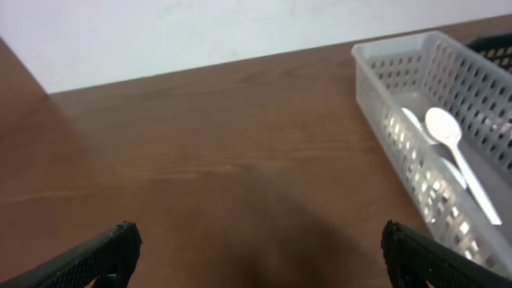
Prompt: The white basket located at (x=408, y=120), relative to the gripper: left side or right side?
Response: right

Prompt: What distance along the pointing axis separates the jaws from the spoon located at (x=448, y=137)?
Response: 22.6 cm

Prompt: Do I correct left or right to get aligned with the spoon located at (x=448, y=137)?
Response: right

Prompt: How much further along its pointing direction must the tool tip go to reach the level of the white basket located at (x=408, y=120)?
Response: 16.8 cm

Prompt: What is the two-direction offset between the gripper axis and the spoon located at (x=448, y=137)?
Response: 24.1 cm to the right and 6.3 cm down

